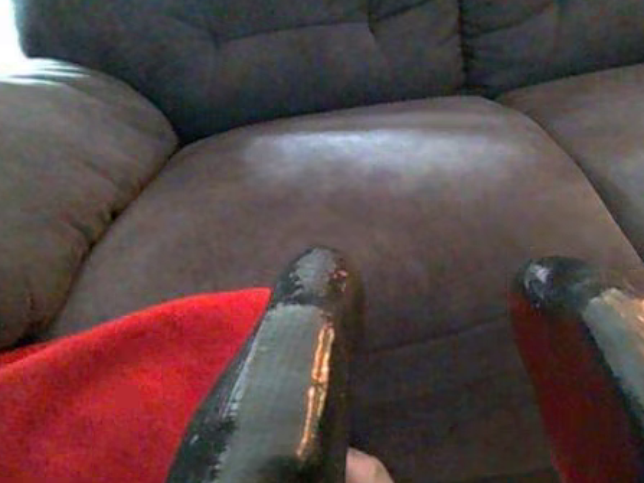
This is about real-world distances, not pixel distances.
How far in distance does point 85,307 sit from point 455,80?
2.132 ft

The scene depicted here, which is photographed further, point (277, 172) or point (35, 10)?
point (35, 10)

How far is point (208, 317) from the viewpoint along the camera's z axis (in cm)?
37.4

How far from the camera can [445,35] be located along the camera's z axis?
2.889ft

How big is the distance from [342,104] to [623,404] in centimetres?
84.6

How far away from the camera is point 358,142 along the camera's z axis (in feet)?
2.09

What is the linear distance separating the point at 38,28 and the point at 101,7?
0.334 feet

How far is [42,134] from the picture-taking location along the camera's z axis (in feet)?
1.92

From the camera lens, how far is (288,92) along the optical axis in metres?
0.87

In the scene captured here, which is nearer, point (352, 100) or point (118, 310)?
point (118, 310)

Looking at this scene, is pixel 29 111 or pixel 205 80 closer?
pixel 29 111

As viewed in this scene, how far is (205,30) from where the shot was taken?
2.812 feet

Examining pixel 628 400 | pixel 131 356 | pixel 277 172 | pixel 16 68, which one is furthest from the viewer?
pixel 16 68

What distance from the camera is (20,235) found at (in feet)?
1.52

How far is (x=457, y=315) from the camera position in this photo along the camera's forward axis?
0.45 m

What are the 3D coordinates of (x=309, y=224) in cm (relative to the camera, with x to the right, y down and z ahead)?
(-1.1, -1.5, 50.6)

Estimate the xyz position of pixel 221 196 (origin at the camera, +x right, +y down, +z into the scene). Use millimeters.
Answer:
(-97, -43, 572)

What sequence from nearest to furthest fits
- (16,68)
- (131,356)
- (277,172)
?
(131,356) → (277,172) → (16,68)

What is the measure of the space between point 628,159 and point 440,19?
433mm

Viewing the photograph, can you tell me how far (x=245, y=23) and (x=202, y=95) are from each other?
0.399 ft

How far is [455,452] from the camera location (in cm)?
48.0

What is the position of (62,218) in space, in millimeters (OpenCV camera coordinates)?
(-223, -19, 516)

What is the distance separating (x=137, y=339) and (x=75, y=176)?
10.22 inches
